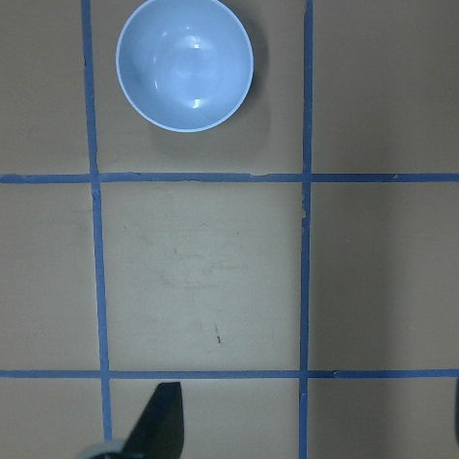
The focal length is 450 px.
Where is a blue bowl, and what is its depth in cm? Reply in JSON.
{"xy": [183, 51], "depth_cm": 48.0}
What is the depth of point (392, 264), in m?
0.528
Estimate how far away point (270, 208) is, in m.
0.517
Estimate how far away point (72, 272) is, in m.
0.526
